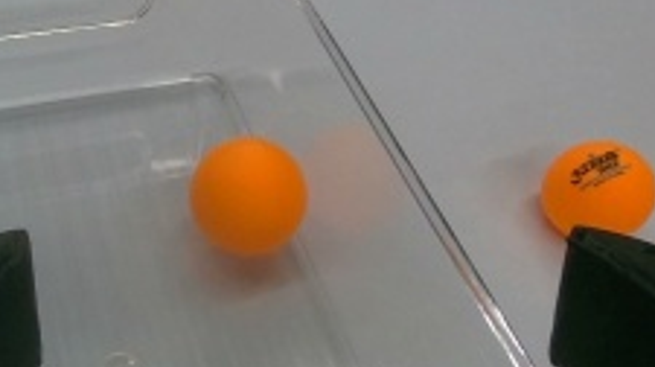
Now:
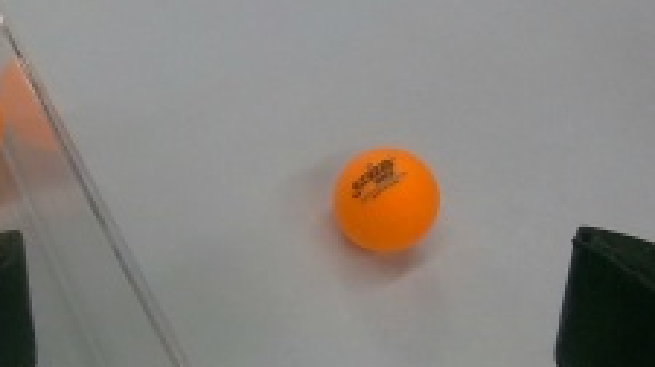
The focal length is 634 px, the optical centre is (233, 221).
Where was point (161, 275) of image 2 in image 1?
[374, 234]
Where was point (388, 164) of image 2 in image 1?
[612, 155]
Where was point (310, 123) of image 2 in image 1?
[510, 114]
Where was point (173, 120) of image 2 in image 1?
[381, 96]
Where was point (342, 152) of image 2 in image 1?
[542, 144]
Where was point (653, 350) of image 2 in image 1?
on the gripper
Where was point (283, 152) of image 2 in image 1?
[485, 138]
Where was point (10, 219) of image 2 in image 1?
hidden
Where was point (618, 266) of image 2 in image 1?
on the gripper
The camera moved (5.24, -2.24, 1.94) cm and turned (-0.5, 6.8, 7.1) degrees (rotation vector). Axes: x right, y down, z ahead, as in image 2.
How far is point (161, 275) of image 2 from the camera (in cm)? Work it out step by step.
In image 1: (374, 234)
Lens distortion: small
With the camera's turn undone = (374, 234) rotated by (0.5, -6.8, -7.1) degrees = (297, 216)
Disparity in x = 297 - 161 = 136 px
Pixels from centre = 297 - 233 = 64 px
Depth = (focal length * move right - pixels from centre * move ahead) / disparity = (634 * 5.24 - 64 * 1.94) / 136 = (3322.16 - 124.16) / 136 = 3198 / 136 = 23.5 cm
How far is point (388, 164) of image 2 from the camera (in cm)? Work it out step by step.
In image 1: (612, 155)
Lens distortion: small
With the camera's turn undone = (612, 155) rotated by (0.5, -6.8, -7.1) degrees = (506, 114)
Disparity in x = 506 - 388 = 118 px
Pixels from centre = 506 - 233 = 273 px
Depth = (focal length * move right - pixels from centre * move ahead) / disparity = (634 * 5.24 - 273 * 1.94) / 118 = (3322.16 - 529.62) / 118 = 2792.54 / 118 = 23.7 cm
